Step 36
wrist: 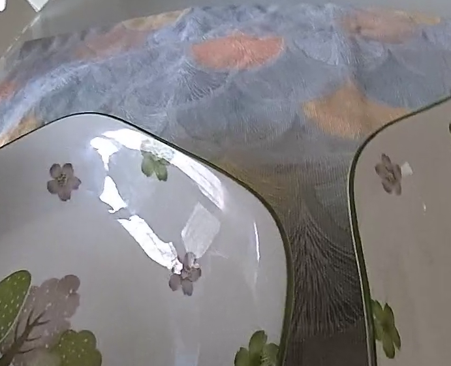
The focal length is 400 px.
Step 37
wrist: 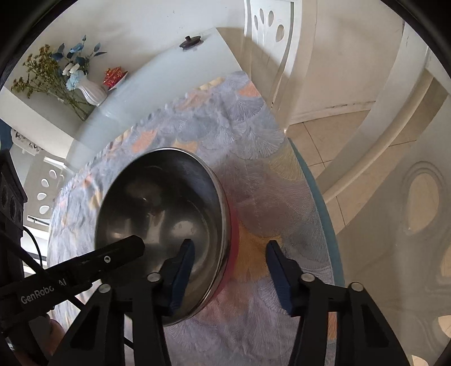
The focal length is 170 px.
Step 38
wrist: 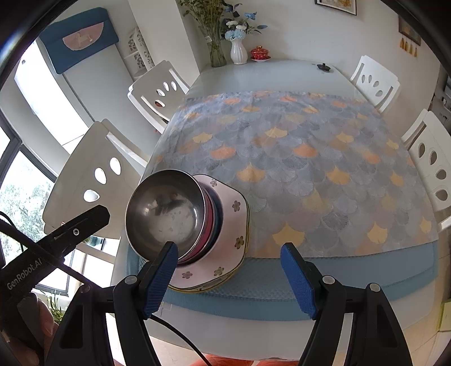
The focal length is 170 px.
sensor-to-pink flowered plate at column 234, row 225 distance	10.4 inches
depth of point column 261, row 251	10.9 inches
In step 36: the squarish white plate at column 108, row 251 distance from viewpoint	5.8 inches
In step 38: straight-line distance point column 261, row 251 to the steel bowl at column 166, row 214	6.4 inches
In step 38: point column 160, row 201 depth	9.0 inches
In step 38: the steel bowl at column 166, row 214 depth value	9.2 inches
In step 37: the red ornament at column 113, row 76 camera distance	17.7 inches
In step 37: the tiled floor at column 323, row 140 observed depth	35.8 inches
